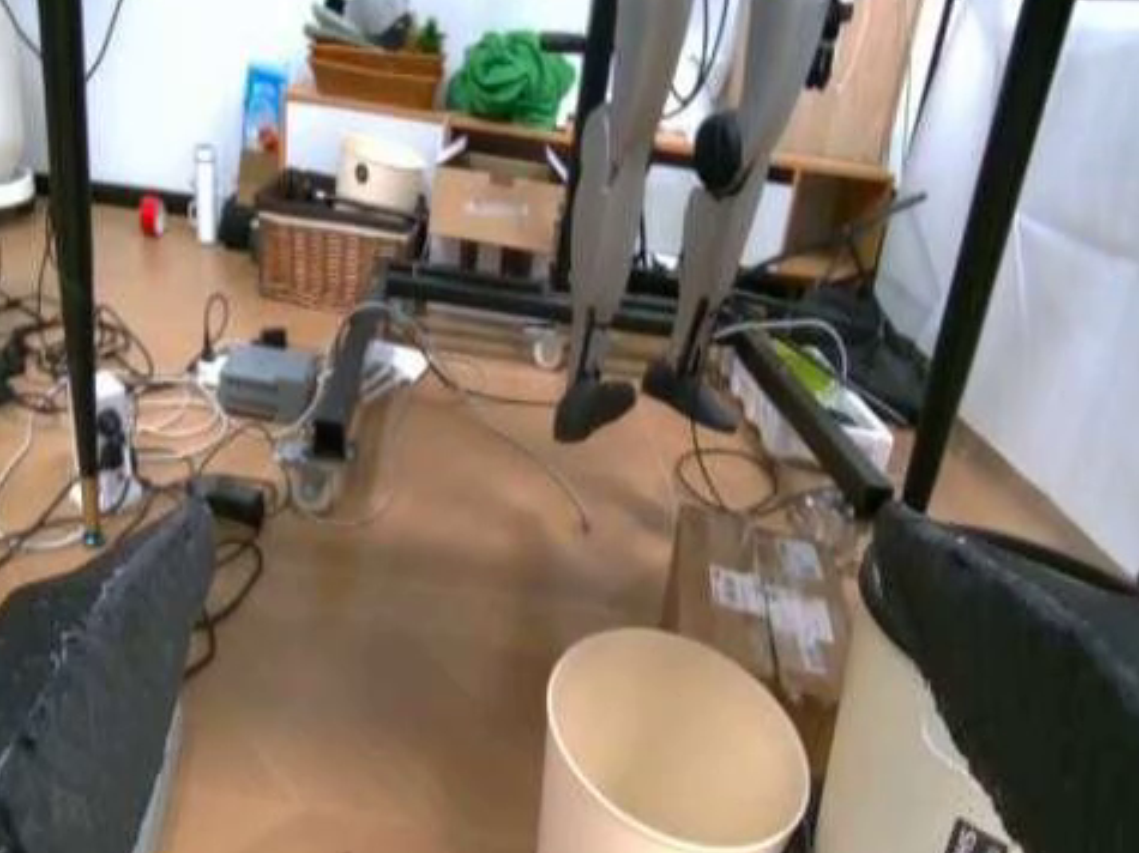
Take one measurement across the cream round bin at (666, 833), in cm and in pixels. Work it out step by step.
True size ≈ 19.7 cm
Opposite edges: (541, 825), (785, 841)
Apparent size = √((785 − 541)² + (841 − 825)²) = 245 px
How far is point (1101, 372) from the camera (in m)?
1.532
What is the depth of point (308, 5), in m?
2.422
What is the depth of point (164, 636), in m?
0.103
